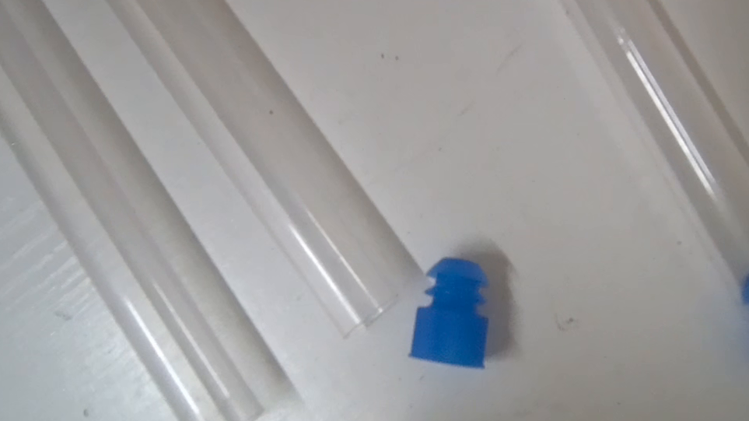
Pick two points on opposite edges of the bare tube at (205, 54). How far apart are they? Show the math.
Real size ≈ 2.3 cm
Opposite edges: (164, 85), (244, 26)
Apparent size = √((244 − 164)² + (85 − 26)²) = 99 px
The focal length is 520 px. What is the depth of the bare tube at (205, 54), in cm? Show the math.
Distance = focal length × real size ÷ apparent size = 520 × 2.3 ÷ 99 = 12.1 cm
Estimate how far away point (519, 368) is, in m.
0.119
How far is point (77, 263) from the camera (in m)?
0.123
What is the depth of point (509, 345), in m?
0.119
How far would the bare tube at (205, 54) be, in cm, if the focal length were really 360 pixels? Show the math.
Distance = focal length × real size ÷ apparent size = 360 × 2.3 ÷ 99 = 8.4 cm
